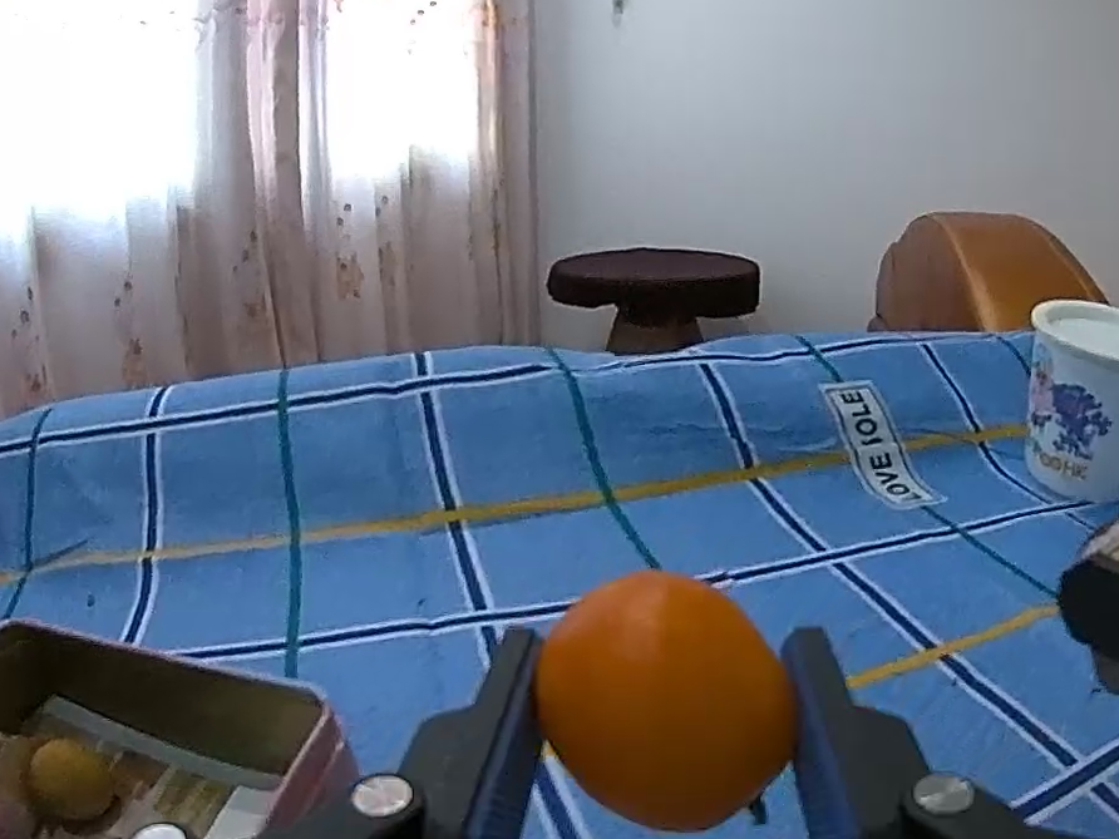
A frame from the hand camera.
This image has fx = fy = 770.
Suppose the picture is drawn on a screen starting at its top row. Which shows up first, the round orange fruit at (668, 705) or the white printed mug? the white printed mug
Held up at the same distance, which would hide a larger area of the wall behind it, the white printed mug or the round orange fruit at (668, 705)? the white printed mug
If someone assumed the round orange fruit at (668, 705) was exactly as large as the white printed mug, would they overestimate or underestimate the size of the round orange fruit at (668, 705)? overestimate
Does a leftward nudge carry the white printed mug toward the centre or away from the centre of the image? toward the centre
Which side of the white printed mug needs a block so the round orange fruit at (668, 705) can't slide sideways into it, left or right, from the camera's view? left
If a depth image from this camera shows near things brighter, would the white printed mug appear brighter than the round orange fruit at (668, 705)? no
